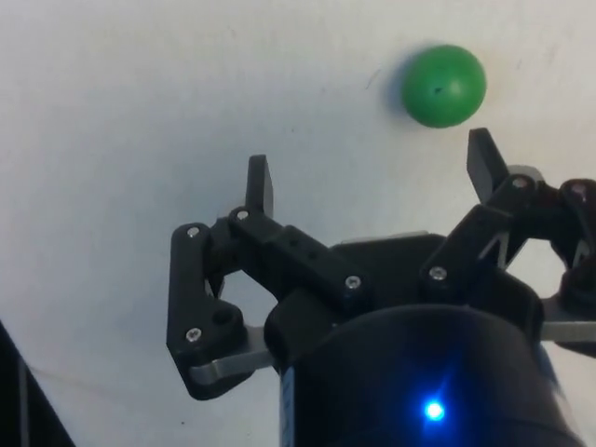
* **required jaw opening for the green ball (inches):** 1.8
* **measured depth of the green ball (inches):** 11.5
